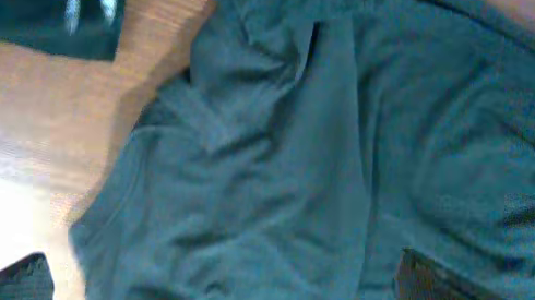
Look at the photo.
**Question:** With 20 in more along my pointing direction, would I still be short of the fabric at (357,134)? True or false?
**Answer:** False.

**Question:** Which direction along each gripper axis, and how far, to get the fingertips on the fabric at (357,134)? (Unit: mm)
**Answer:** It's 123 mm right, 64 mm down and 231 mm forward in the gripper's frame.

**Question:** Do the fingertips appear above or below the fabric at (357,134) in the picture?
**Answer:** The fingertips appear below the fabric at (357,134) in the picture.

